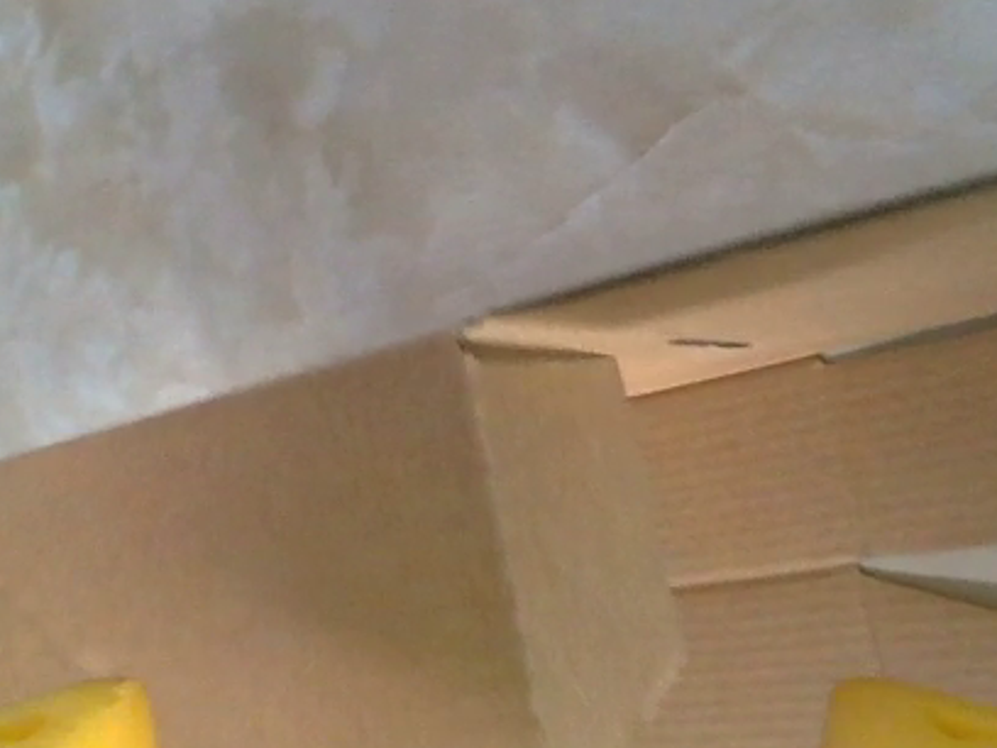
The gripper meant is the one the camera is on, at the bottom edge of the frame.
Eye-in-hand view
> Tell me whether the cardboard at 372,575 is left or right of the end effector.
left
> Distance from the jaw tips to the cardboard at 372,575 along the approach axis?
1.4 cm
